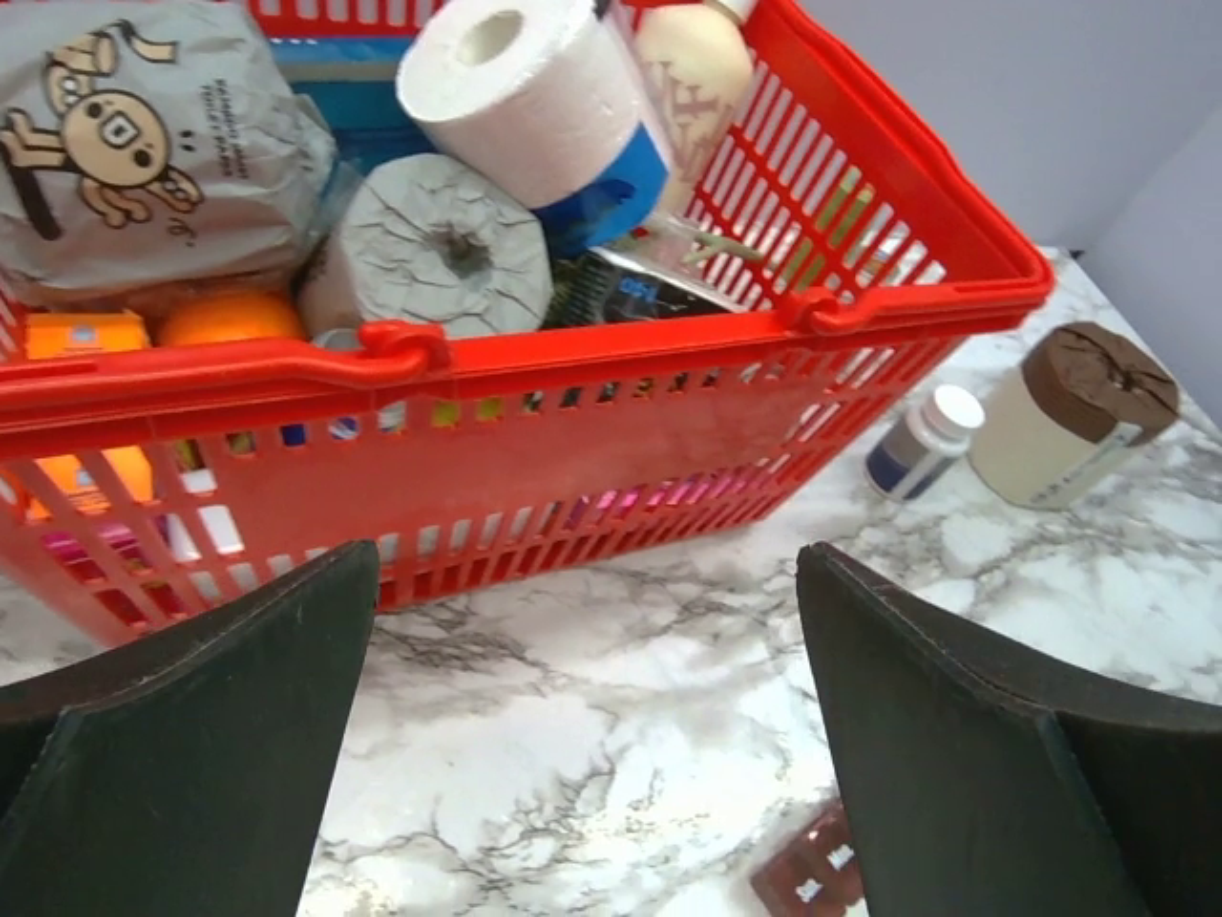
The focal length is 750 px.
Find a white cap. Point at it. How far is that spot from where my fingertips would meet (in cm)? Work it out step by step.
Where the fingertips would meet: at (584, 562), depth ≈ 14.9 cm
White cap: at (951, 409), depth ≈ 50.9 cm
Ahead = object depth - fingertip depth = 50.9 - 14.9 = 36.0 cm
Right of the fingertips ≈ 23.6 cm
Down from the fingertips ≈ -5.8 cm
Straight-line distance = √(ahead² + right² + down²) = √(36.0² + 23.6² + (-5.8)²) = 43.4 cm
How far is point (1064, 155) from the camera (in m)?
0.78
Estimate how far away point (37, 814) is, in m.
0.06
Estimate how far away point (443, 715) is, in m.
0.39
